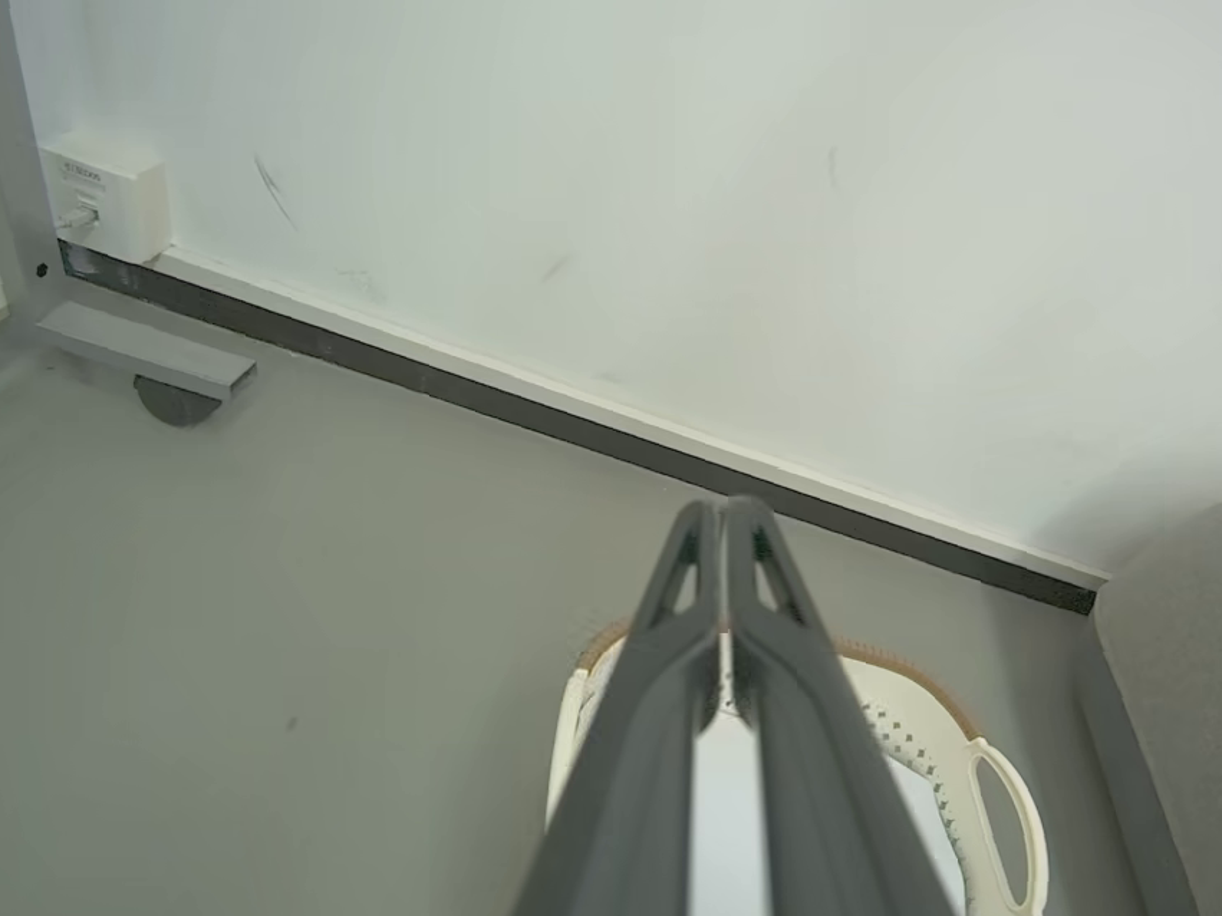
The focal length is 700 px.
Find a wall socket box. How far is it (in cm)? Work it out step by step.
Pixel: (108, 180)
Opposite edges: (101, 138), (110, 256)
Apparent size = sqrt((110 - 101)^2 + (256 - 138)^2) = 118 px
Real size ≈ 10.4 cm
Distance = focal length * real size / apparent size = 700 * 10.4 / 118 = 61.7 cm
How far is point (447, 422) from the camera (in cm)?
75.1
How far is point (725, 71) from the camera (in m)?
0.550
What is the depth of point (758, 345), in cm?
70.2
